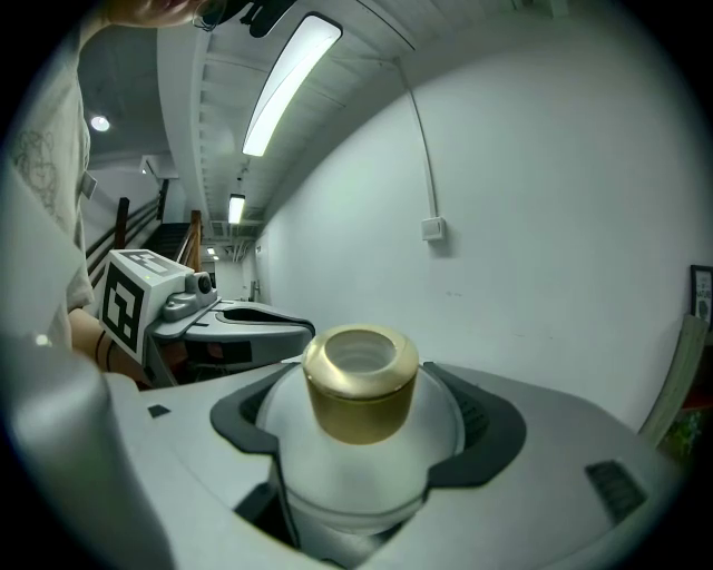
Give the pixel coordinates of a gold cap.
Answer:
(359, 381)

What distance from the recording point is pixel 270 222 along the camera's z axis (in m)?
2.63

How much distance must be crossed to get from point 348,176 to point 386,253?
0.64 metres

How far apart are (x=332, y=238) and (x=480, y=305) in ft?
3.39

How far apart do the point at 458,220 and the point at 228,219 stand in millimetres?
3315

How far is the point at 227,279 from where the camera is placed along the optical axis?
14.179 ft

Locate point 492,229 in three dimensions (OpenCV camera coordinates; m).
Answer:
(0.474, -0.188, 0.490)

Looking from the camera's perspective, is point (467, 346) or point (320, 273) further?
point (320, 273)

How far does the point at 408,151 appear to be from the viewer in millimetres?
692

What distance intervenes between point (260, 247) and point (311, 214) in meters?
2.41

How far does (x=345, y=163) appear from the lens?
104.7cm

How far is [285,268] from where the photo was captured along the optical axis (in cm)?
210.0

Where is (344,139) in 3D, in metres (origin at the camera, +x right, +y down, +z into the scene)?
(-0.104, -1.071, 1.035)

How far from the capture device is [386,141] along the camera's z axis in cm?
77.7

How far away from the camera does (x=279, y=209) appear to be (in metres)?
2.24

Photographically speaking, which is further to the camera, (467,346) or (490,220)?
(467,346)

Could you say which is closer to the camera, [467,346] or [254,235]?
[467,346]

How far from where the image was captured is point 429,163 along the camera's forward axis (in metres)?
0.62
